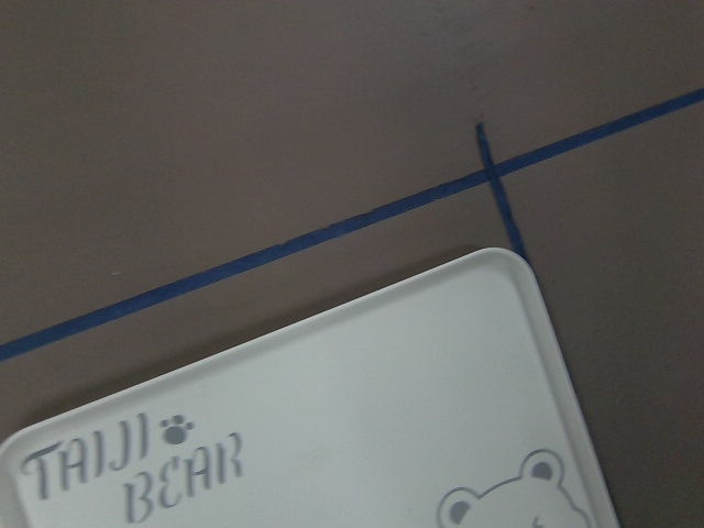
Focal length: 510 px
Question: Give the depth of the point at x=208, y=407 relative to the camera. (Unit: cm) Number only.
Answer: 33.1

Question: Let me know the depth of the point at x=221, y=288. (Unit: cm) Number only.
Answer: 33.8

Question: Which has more distance from the camera: the point at x=70, y=407 or the point at x=646, y=414?
Answer: point at x=646, y=414

Question: Which has the larger depth value, the point at x=674, y=457 or the point at x=161, y=305?
Answer: point at x=674, y=457

Question: Report the point-to-point distance between the point at x=70, y=407 and the point at x=161, y=305. (Unit: cm) Number only.
Answer: 8.2

Question: what depth is the point at x=362, y=131 at
(Unit: cm) Number only.
Answer: 36.3

Question: Using depth, how far is the point at x=362, y=131 from the point at x=208, y=407? (Unit: cm) Number only.
Answer: 21.5

Question: Tell me how far it is between the point at x=674, y=457 and the point at x=646, y=414. (Unit: cm) Number only.
Answer: 4.5

